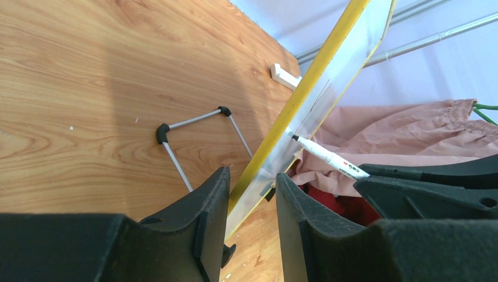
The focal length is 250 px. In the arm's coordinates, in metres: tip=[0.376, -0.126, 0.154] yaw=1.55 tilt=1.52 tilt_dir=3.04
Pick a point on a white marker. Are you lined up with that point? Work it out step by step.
White marker: pixel (334, 161)
Where the gripper would land if lowered straight down: (115, 216)
Offset right in the image ~ 0.058 m
Offset up in the image ~ 0.027 m
Image right, in the arm's axes = (cos(yaw), sin(yaw)) = (cos(1.55), sin(1.55)) = (0.021, 1.000)
Image up, in the arm's axes = (-sin(yaw), cos(yaw)) = (-1.000, 0.021)
Move = offset right * image right + offset up * image up = 0.058 * (0.021, 1.000) + 0.027 * (-1.000, 0.021) = (-0.026, 0.059) m
New position = tip + move = (0.376, -0.126) + (-0.026, 0.059) = (0.350, -0.067) m
Length of the move = sqrt((-0.026)**2 + 0.059**2) = 0.064 m
Lined up (within 0.02 m)? 0.064 >= 0.02, so no
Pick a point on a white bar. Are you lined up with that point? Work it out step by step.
White bar: pixel (167, 146)
Where the gripper would land if lowered straight down: (115, 216)
Offset right in the image ~ 0.028 m
Offset up in the image ~ 0.087 m
Image right, in the arm's axes = (cos(yaw), sin(yaw)) = (cos(1.55), sin(1.55)) = (0.021, 1.000)
Image up, in the arm's axes = (-sin(yaw), cos(yaw)) = (-1.000, 0.021)
Move = offset right * image right + offset up * image up = 0.028 * (0.021, 1.000) + 0.087 * (-1.000, 0.021) = (-0.086, 0.030) m
New position = tip + move = (0.376, -0.126) + (-0.086, 0.030) = (0.290, -0.096) m
Length of the move = sqrt((-0.086)**2 + 0.030**2) = 0.091 m
Lined up (within 0.02 m)? 0.091 >= 0.02, so no
